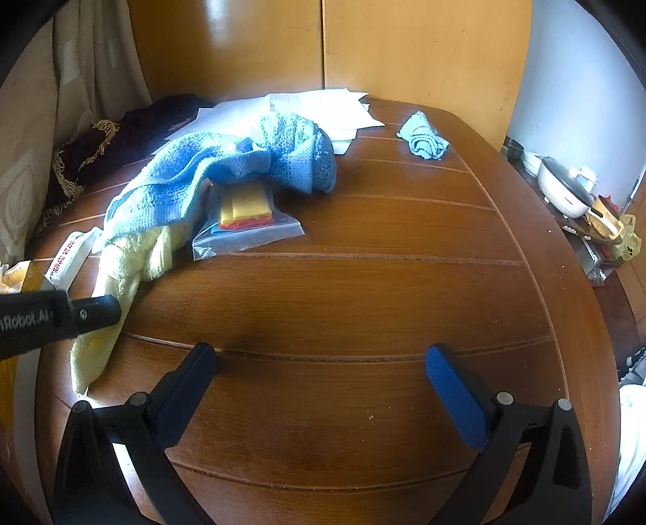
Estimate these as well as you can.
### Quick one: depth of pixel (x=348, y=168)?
about 217 mm

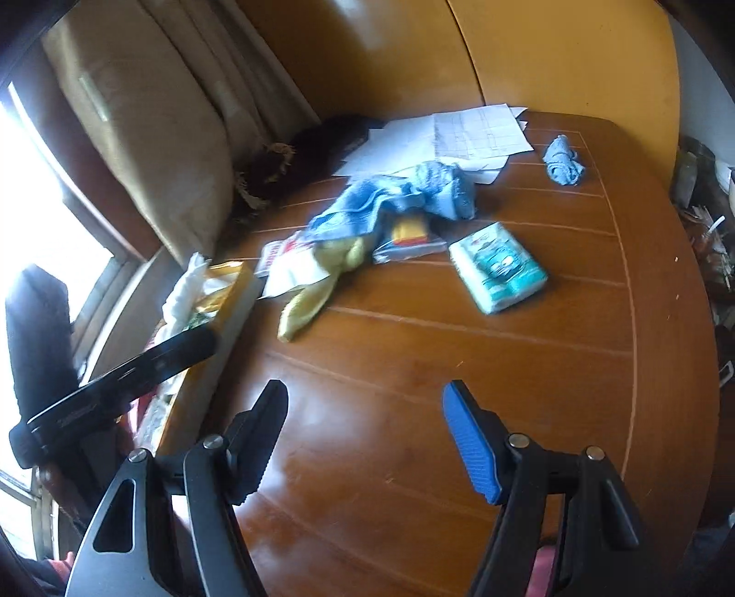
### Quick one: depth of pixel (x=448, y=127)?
about 411 mm

